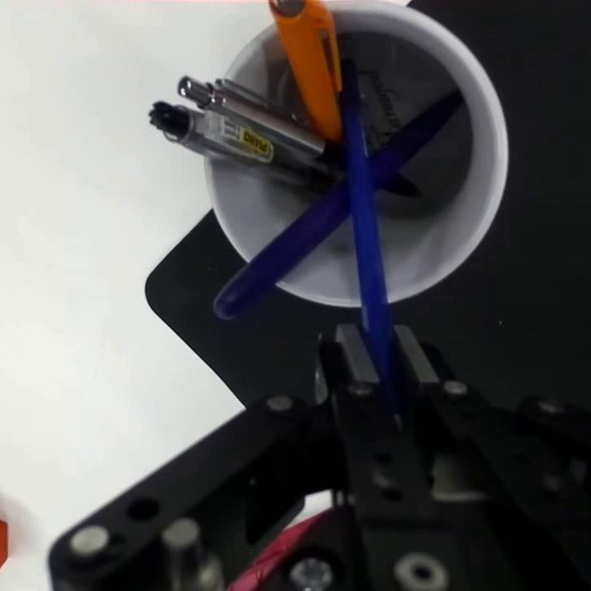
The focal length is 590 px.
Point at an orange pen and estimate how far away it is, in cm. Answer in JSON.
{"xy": [310, 69], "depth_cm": 15.8}
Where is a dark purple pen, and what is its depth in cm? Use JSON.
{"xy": [281, 249], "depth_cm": 18.6}
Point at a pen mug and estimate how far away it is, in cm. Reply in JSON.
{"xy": [491, 156], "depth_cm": 16.2}
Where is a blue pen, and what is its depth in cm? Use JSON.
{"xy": [366, 222], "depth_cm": 18.1}
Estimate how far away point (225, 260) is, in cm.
32.0
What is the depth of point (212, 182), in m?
0.190
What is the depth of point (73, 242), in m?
0.346
